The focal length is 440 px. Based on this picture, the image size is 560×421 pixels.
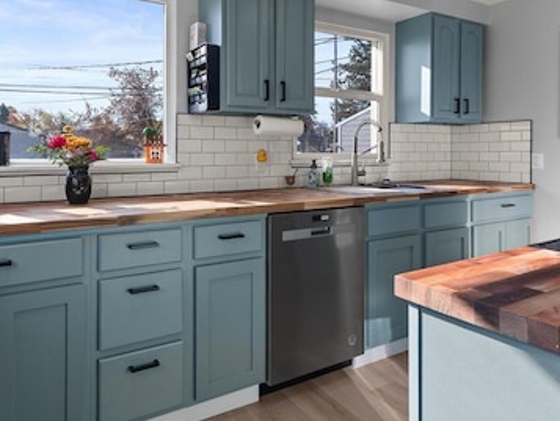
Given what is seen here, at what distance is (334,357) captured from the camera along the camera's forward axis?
250 centimetres

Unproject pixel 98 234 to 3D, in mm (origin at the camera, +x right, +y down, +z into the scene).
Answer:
(-723, 95, 1662)

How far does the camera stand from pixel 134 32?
240 centimetres

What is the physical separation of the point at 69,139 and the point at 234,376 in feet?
4.46

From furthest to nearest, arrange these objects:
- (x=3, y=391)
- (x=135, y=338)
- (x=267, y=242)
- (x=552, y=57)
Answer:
(x=552, y=57)
(x=267, y=242)
(x=135, y=338)
(x=3, y=391)

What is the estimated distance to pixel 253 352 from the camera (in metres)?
2.19

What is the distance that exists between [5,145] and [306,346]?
1827mm

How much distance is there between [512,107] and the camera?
3.70m

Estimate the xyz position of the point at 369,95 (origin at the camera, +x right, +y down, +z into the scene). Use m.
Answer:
(0.69, -0.93, 3.54)

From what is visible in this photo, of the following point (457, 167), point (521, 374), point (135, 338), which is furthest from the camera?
point (457, 167)

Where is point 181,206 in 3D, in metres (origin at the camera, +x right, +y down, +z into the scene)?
(-0.47, -0.02, 1.99)

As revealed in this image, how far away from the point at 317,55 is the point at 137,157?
1595mm

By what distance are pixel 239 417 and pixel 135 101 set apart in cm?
176

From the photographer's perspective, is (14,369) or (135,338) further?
(135,338)

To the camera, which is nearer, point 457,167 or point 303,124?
point 303,124

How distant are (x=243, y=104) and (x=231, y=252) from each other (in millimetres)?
887

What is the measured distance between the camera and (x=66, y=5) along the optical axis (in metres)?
2.17

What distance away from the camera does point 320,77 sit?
3271 mm

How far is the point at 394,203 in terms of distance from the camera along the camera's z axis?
8.78ft

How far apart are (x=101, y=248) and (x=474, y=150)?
339 cm

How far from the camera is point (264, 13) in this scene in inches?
97.2

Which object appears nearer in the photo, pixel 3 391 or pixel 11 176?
pixel 3 391

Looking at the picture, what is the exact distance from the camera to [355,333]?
258cm
